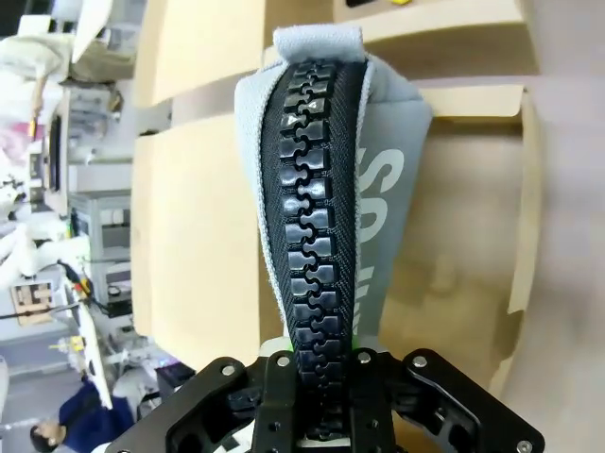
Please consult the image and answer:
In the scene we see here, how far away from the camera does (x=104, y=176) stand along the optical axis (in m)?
2.449

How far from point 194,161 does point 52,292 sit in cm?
243.1

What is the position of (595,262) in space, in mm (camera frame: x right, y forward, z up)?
(195, 171, -20)

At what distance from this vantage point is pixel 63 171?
4.184 ft

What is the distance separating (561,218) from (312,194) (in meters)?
0.198

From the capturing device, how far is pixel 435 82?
0.222m

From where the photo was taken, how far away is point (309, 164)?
0.082 meters

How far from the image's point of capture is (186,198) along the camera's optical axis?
0.307 m

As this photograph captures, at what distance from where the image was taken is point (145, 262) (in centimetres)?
36.9

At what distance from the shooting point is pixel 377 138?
11.9cm

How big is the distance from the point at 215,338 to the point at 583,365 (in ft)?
1.009

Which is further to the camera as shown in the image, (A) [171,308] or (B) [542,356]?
(A) [171,308]

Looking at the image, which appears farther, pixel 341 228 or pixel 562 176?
pixel 562 176

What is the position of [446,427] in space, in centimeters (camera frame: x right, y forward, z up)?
(4.4, 8.7, -5.9)

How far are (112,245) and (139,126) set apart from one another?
1.391 metres

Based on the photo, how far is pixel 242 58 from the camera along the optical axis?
0.244 meters

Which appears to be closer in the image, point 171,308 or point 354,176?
point 354,176

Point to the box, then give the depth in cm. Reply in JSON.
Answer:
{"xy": [190, 227], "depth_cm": 30.8}
